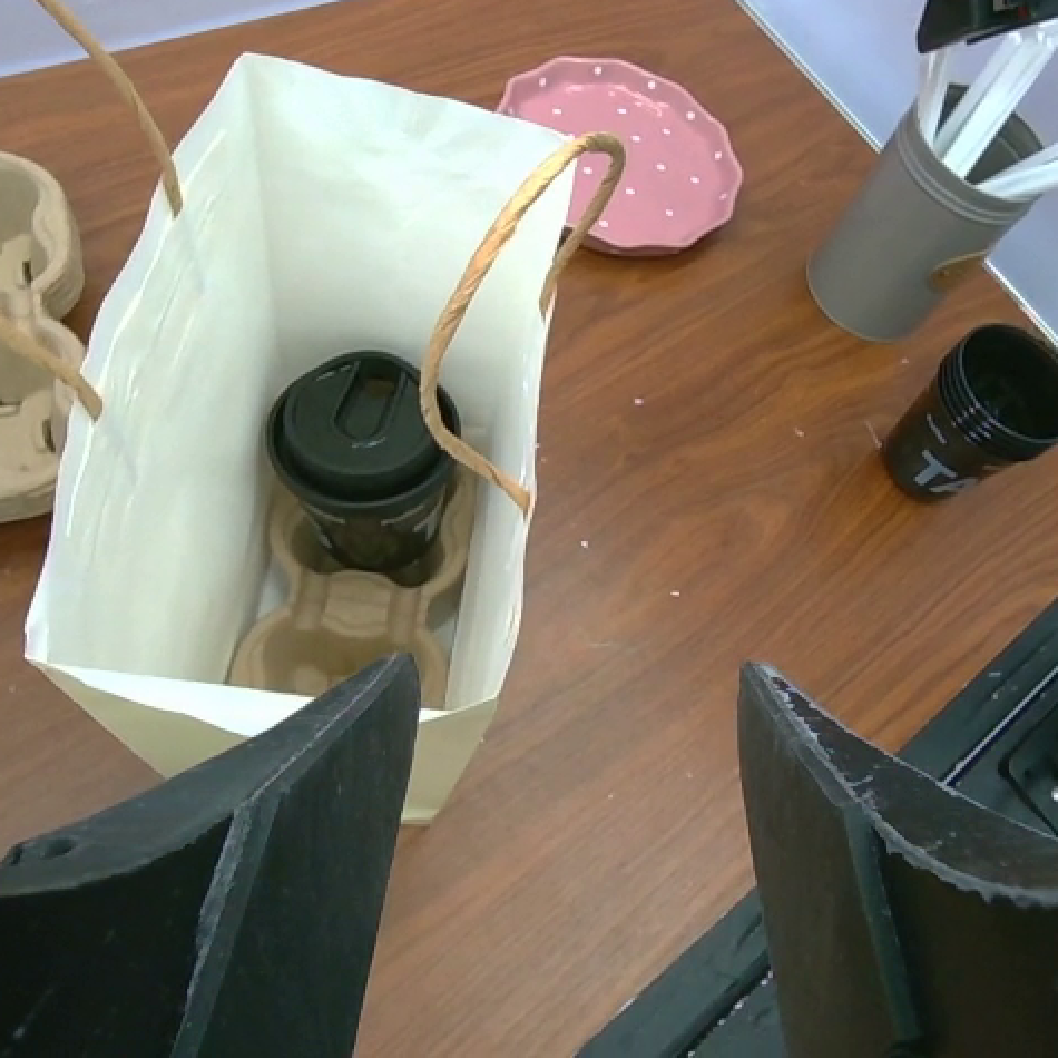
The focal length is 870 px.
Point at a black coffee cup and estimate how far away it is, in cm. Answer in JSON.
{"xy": [353, 446], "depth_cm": 39.1}
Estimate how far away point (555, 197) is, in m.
0.318
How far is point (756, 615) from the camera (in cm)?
55.8
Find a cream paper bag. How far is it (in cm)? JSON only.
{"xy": [344, 199], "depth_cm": 33.9}
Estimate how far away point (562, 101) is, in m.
0.687
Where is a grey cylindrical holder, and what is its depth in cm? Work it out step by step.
Pixel: (916, 228)
Endpoints: (867, 181), (984, 258)
Apparent span = √((984 − 867)² + (258 − 181)²) = 140 px
True span ≈ 9.8 cm
Distance from the camera = focal length × true span ÷ apparent span = 870 × 9.8 ÷ 140 = 60.9 cm
